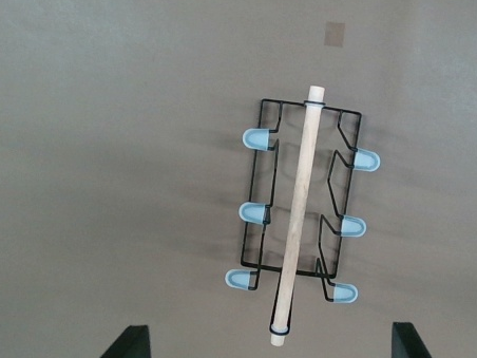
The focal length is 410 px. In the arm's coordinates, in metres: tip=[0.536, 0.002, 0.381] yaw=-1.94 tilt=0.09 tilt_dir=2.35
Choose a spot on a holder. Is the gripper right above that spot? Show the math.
Holder: pixel (298, 204)
Going straight down, the gripper lands at: (296, 200)
Error right in the picture ≈ 0.001 m
Error up in the picture ≈ -0.004 m
Picture right, in the arm's axes = (cos(yaw), sin(yaw)) = (cos(-1.94), sin(-1.94)) = (-0.361, -0.933)
Picture up, in the arm's axes = (-sin(yaw), cos(yaw)) = (0.933, -0.361)
Move = error right · picture right + error up · picture up = 0.001 · (-0.361, -0.933) + (-0.004) · (0.933, -0.361) = (-0.004, 0.001) m
Target = tip + move = (0.536, 0.002) + (-0.004, 0.001) = (0.532, 0.003) m
Length of the move = √((-0.004)² + 0.001²) = 0.004 m
Lined up (within 0.02 m)? 0.004 < 0.02, so yes
